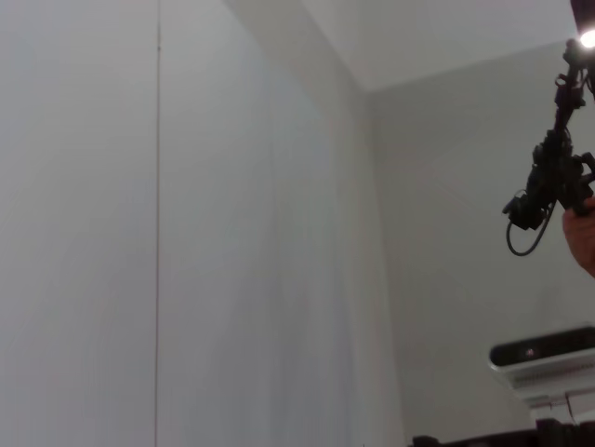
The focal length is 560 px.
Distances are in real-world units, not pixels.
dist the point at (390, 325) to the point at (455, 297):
0.7 feet.
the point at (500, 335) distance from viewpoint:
5.1 feet.
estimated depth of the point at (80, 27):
2.2 feet.
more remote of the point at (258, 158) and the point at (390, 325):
The point at (390, 325).
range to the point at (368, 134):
6.0 feet.
